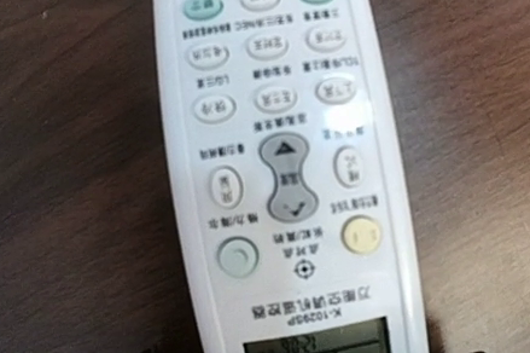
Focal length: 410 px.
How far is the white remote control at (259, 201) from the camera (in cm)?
8.5
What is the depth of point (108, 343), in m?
0.095
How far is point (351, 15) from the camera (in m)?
0.085
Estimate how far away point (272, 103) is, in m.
0.079
